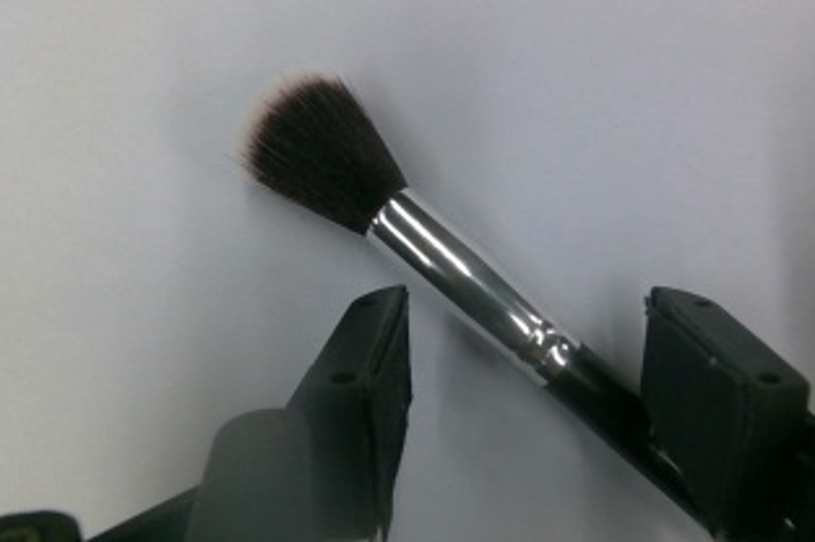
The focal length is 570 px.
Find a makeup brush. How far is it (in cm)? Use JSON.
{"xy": [318, 160], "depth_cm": 10.1}
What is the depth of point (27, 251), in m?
0.129
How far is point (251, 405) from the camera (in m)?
0.127
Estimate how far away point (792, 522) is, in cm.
7.0
